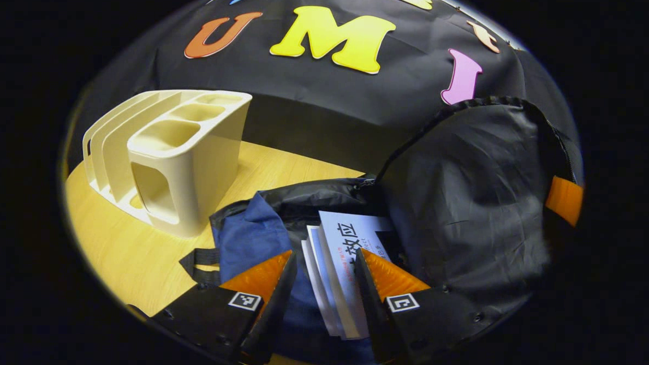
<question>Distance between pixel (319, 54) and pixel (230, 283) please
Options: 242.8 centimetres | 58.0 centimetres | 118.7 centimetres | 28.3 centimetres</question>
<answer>58.0 centimetres</answer>
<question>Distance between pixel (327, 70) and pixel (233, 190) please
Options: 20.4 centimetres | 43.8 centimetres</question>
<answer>43.8 centimetres</answer>
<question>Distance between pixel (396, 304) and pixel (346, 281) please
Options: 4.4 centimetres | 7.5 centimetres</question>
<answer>7.5 centimetres</answer>
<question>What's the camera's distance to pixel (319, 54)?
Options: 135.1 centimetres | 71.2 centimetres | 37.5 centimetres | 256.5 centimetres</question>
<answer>37.5 centimetres</answer>
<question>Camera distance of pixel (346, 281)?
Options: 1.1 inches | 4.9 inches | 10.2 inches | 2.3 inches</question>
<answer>4.9 inches</answer>
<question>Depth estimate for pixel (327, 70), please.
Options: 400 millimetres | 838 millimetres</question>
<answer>400 millimetres</answer>
